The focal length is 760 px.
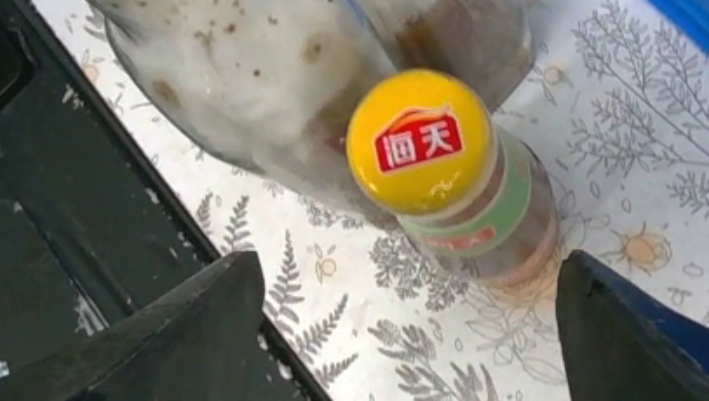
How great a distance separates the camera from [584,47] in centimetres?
34.5

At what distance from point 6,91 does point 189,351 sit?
36.6cm

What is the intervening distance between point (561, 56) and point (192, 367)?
11.14 inches

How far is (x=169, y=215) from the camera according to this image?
1.297 feet

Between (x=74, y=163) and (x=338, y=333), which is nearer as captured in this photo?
(x=338, y=333)

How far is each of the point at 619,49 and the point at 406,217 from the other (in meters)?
0.215

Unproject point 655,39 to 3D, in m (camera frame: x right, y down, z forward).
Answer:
(0.139, -0.074, 0.336)

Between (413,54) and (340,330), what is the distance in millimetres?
169

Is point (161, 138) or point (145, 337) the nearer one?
point (145, 337)

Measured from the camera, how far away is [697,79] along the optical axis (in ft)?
1.077

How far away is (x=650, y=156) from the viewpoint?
1.081ft

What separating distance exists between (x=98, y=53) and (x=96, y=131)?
0.148 feet

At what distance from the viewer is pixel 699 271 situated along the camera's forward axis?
317mm

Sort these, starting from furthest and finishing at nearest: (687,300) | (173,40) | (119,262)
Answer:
1. (119,262)
2. (687,300)
3. (173,40)

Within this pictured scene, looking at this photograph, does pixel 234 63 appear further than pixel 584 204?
No

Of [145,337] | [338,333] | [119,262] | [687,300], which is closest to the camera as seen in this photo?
[145,337]

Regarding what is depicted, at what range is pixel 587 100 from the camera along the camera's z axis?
34.1 cm

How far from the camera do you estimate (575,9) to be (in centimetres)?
34.9

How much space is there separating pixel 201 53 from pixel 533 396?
0.766 feet

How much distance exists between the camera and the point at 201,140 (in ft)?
0.611

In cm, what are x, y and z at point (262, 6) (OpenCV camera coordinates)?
(-2.0, -4.2, 16.5)

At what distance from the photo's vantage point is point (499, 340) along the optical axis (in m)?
0.338

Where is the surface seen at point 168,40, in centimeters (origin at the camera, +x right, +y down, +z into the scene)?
(-3.8, -3.3, 15.8)
